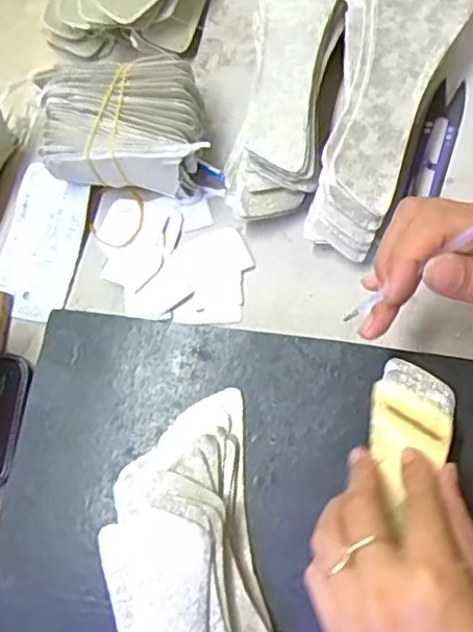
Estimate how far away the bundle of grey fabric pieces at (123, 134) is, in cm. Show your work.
Opposite edges: (38, 143), (210, 143)
Real span ≈ 10.8 cm
Span in pixels = 210 - 38 = 172 px
Focal length ≈ 660 px
Distance = focal length · real span / span in pixels = 660 · 10.8 / 172 = 41.4 cm
